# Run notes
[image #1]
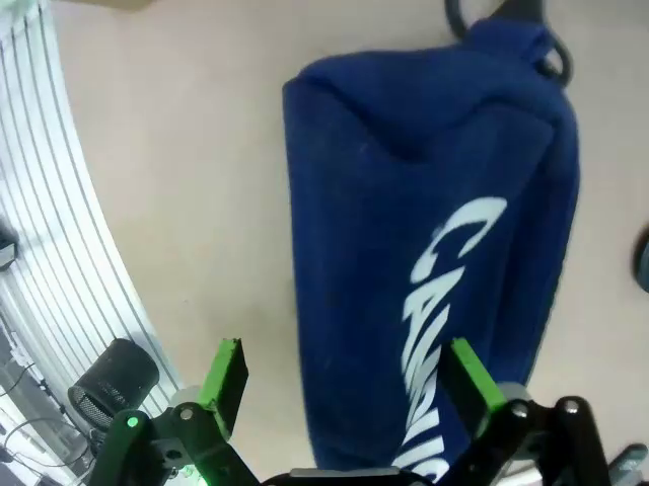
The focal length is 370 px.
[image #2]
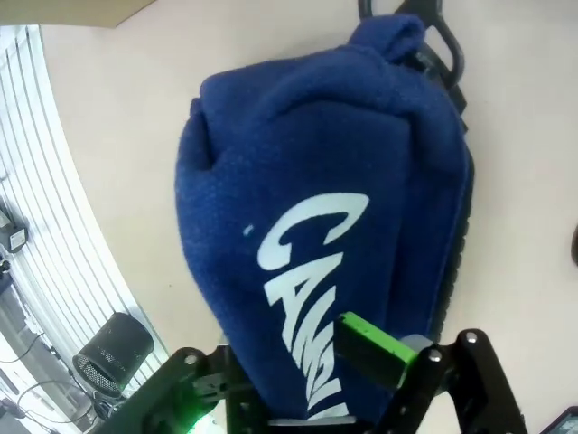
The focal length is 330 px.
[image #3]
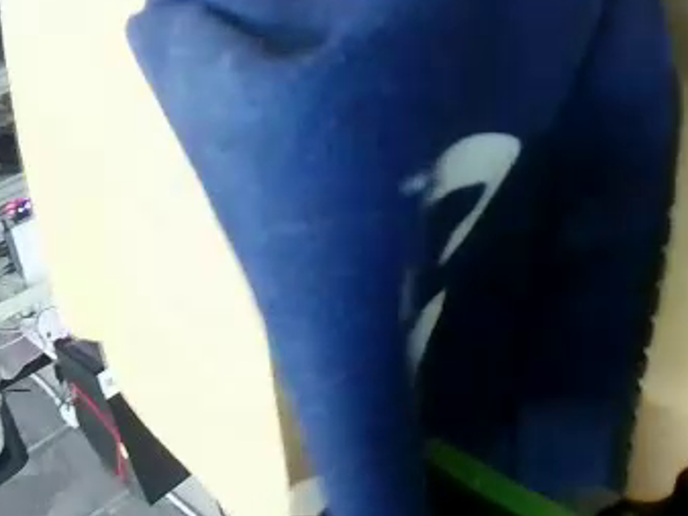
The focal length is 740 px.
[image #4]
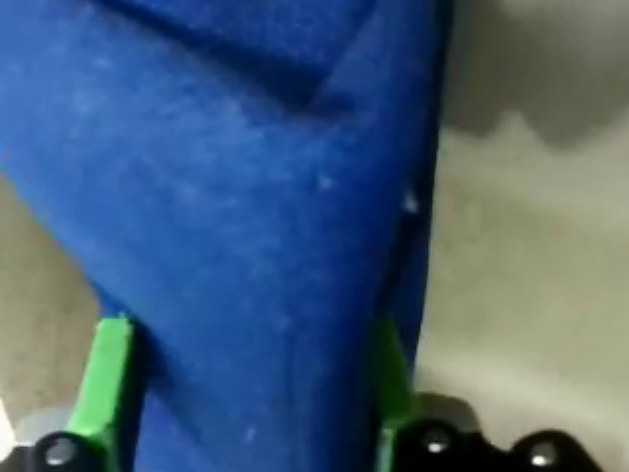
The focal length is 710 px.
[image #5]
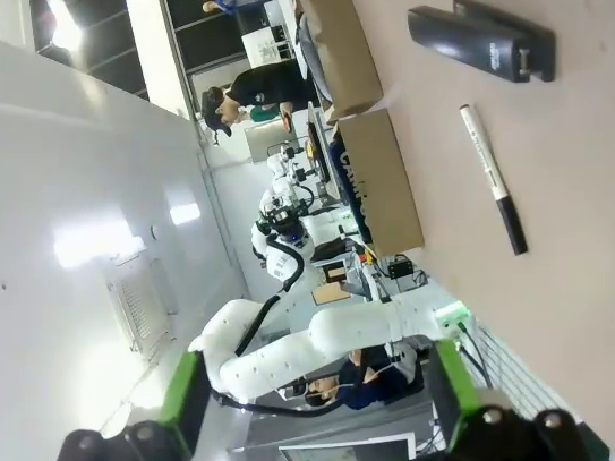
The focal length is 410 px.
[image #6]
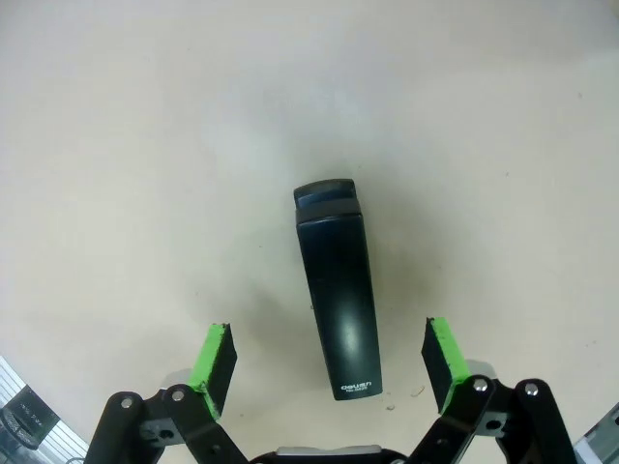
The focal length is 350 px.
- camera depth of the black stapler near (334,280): 14.5 cm
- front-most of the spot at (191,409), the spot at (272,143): the spot at (191,409)
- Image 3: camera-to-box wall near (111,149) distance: 22.0 cm
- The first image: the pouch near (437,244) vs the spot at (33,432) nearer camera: the pouch near (437,244)
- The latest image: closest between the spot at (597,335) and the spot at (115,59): the spot at (115,59)
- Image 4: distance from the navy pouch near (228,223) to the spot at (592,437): 15.2 cm
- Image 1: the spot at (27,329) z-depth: 45.2 cm
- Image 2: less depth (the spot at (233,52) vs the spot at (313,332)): the spot at (313,332)
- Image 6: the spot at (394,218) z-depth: 18.8 cm
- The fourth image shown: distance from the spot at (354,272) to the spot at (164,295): 3.1 cm
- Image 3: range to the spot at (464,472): 11.0 cm
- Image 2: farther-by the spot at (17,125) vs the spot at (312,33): 20.8 cm
